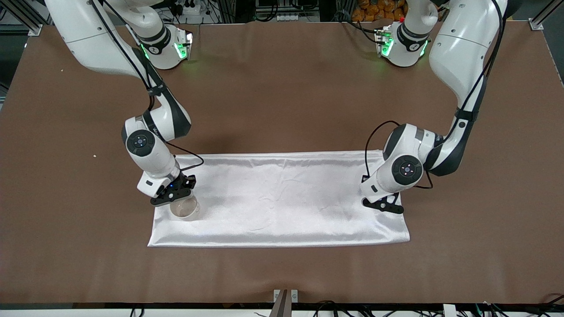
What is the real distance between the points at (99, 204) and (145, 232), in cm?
21.2
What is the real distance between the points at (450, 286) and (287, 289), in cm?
53.5
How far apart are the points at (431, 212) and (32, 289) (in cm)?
139.7
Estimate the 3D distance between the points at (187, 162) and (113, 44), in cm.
53.2
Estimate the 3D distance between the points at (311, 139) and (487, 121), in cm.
70.6
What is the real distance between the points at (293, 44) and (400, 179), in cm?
86.3
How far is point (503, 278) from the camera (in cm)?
95.7
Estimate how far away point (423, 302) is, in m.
0.94
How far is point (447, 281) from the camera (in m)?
0.96
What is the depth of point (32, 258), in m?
1.01
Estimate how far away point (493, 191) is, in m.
1.06
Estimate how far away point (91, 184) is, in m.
1.11
